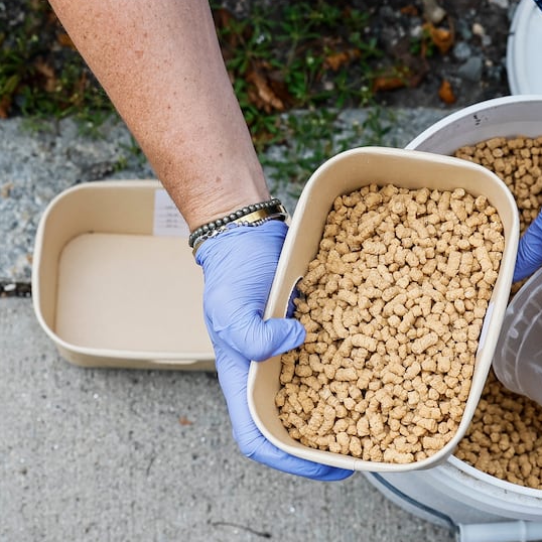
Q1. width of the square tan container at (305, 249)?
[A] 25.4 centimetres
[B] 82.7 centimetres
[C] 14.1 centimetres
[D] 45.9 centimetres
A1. [C]

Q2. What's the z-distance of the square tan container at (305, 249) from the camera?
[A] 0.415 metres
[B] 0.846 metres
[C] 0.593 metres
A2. [B]

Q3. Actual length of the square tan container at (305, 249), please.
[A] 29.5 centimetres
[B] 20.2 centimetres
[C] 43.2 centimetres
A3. [B]

